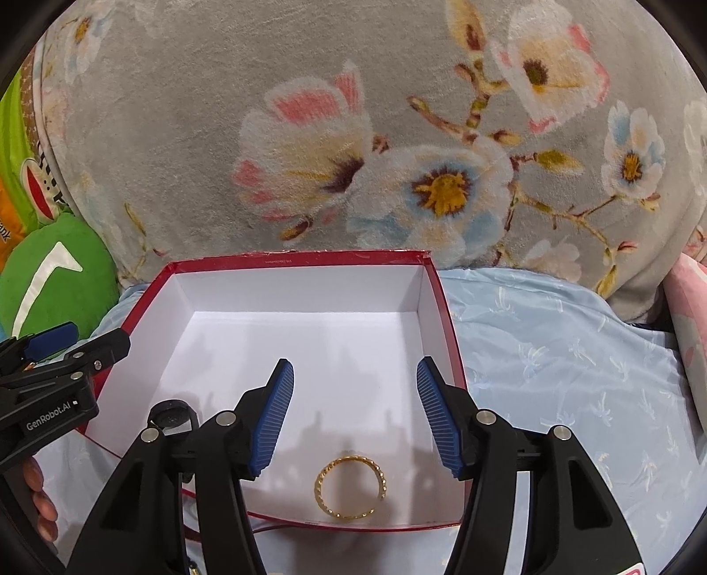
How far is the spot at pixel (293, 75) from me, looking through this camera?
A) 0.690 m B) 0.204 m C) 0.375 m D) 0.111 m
B)
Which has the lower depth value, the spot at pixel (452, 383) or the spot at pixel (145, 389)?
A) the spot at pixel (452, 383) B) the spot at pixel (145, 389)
A)
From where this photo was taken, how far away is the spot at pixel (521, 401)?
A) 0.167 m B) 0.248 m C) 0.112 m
B)
